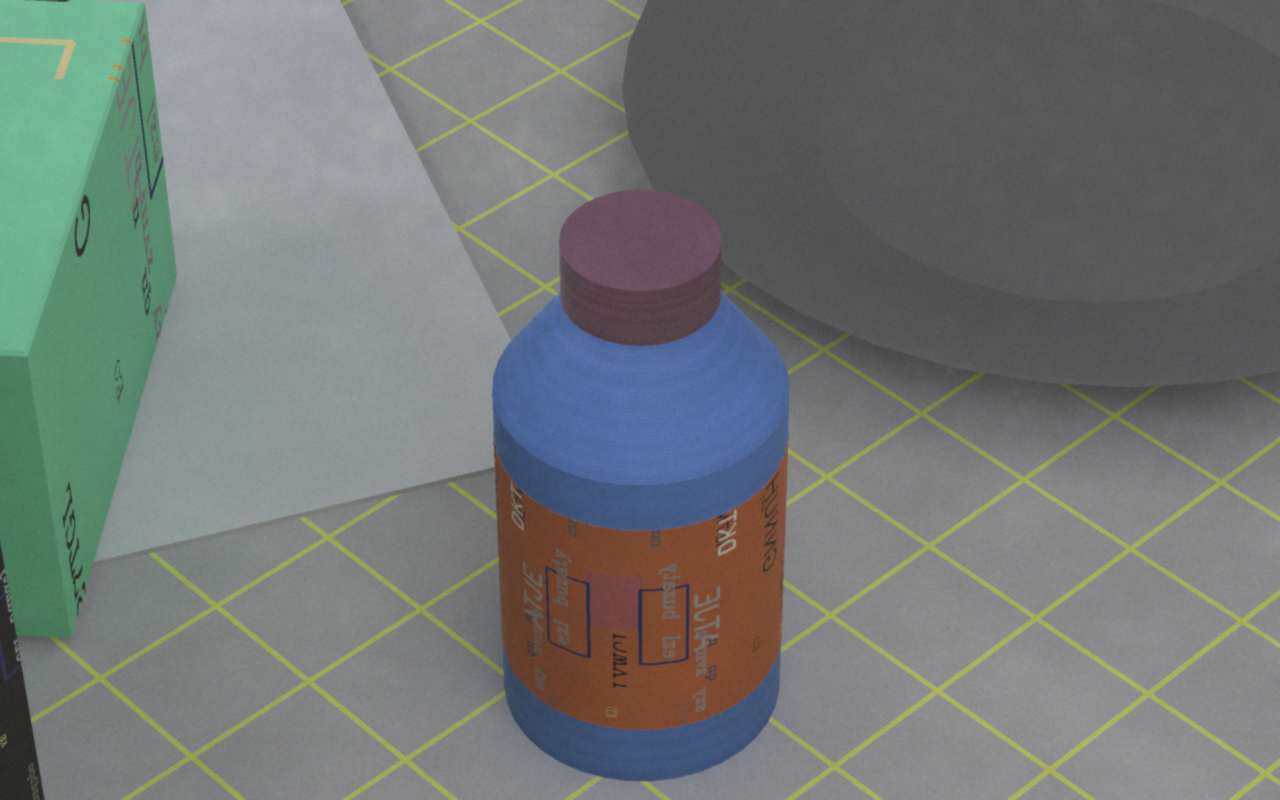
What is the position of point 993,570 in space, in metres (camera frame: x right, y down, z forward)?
(0.075, 0.036, 0.734)

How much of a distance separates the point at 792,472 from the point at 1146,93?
0.538ft

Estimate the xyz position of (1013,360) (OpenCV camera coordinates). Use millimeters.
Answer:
(82, -9, 759)

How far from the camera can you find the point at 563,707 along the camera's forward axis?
26.83 inches

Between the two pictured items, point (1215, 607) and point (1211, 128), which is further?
point (1211, 128)

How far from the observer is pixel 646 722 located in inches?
26.68

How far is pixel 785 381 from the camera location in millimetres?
656

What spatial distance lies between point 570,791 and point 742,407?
0.311 ft

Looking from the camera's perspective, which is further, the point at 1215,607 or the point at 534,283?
the point at 534,283

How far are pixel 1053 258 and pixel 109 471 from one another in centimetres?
22.6

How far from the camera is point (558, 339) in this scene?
0.641 m

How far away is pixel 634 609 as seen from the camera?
0.657 m

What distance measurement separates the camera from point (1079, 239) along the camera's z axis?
0.813 m

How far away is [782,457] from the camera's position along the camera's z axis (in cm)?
65.8

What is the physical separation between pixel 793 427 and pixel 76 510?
0.161 meters

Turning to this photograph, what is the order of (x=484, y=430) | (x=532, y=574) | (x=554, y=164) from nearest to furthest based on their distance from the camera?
(x=532, y=574) < (x=484, y=430) < (x=554, y=164)

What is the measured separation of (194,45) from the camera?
878mm
